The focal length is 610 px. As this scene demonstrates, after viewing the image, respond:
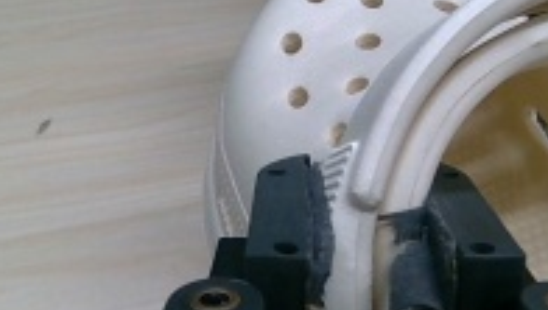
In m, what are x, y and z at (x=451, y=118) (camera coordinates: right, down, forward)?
(0.027, -0.005, 0.090)

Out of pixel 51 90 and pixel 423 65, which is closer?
pixel 423 65

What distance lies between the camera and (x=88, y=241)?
12.47 inches

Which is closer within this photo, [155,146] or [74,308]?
[74,308]

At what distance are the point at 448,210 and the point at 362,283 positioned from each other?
0.016 metres

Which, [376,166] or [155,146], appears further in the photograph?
[155,146]

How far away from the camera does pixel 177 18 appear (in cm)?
49.3

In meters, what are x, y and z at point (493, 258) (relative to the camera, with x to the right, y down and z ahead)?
(0.027, 0.013, 0.073)

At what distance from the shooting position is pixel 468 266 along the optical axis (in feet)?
0.241

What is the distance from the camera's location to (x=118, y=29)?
479 mm

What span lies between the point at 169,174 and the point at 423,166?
0.918 ft

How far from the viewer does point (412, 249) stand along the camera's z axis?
0.084 meters

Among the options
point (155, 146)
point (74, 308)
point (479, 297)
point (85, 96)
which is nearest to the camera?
point (479, 297)

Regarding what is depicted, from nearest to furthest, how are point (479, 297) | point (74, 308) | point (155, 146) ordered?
point (479, 297), point (74, 308), point (155, 146)

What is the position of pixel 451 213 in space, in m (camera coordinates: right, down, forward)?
(0.025, 0.008, 0.084)

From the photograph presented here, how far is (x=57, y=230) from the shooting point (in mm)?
322

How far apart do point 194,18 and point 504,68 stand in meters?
0.426

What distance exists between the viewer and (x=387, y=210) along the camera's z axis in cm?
8.6

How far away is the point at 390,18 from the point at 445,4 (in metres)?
0.016

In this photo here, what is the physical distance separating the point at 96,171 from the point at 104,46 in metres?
0.139

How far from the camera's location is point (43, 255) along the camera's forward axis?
0.311 m

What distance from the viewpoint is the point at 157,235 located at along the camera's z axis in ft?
1.050
